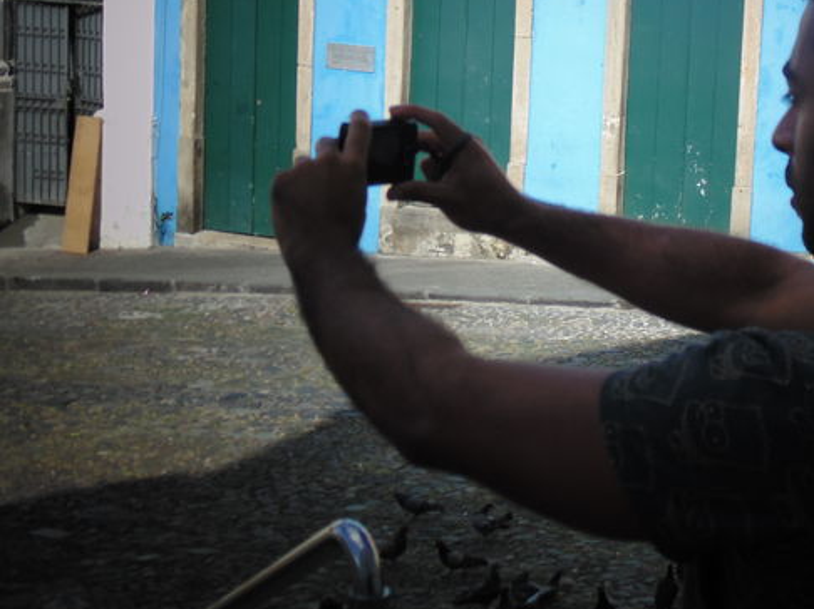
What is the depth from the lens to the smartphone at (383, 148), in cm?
186.0
